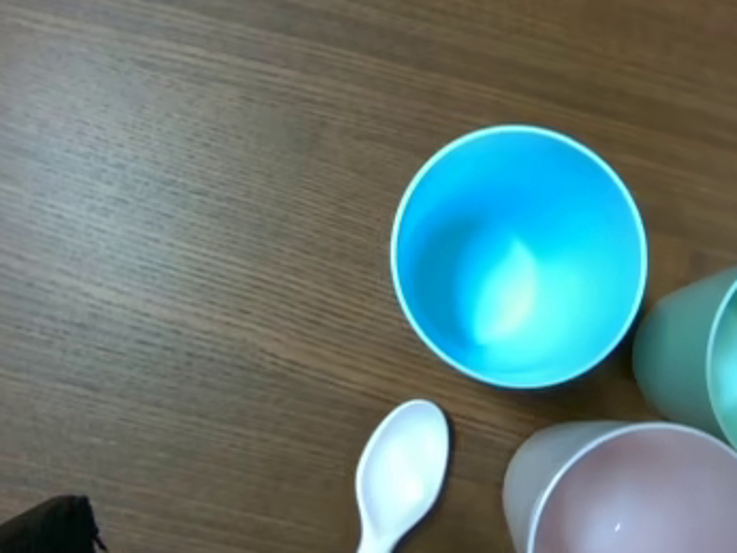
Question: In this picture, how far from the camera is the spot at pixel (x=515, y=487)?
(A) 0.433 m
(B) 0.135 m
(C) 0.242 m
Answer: C

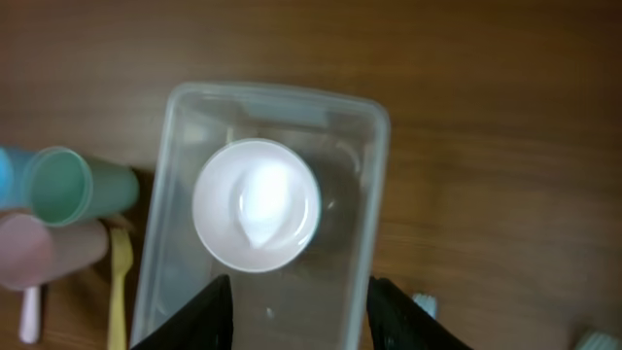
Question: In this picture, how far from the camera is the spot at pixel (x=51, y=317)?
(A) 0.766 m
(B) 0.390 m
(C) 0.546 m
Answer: B

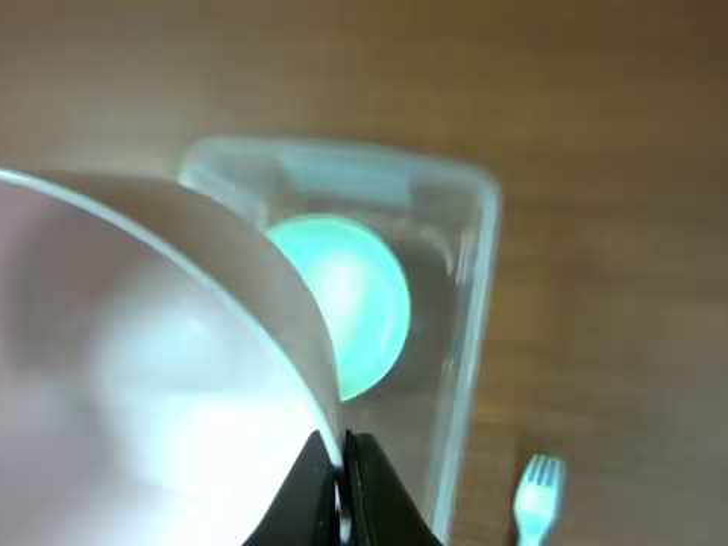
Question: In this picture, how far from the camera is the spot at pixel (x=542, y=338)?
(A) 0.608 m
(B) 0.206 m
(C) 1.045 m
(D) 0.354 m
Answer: D

